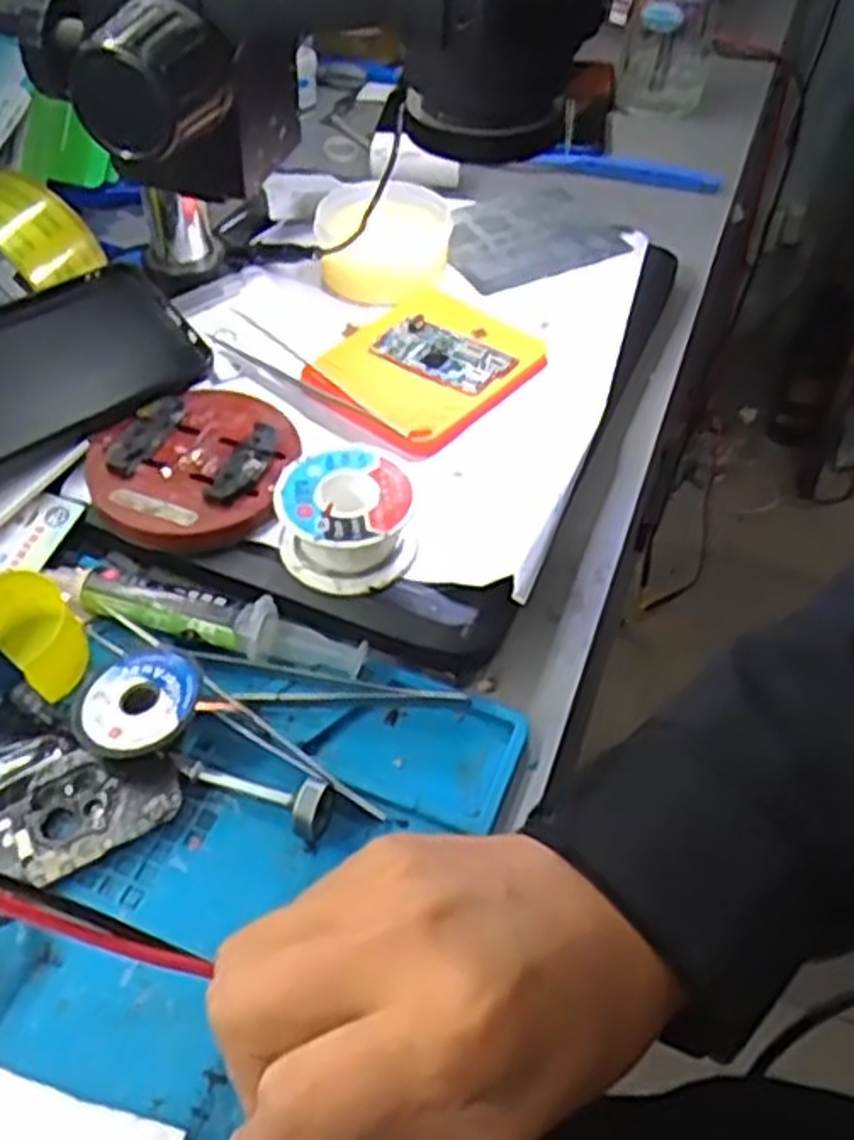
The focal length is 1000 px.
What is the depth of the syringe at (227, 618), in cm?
38.0
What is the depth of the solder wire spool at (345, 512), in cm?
38.8
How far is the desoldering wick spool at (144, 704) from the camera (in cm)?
34.6
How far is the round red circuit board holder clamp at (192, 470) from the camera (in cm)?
42.3
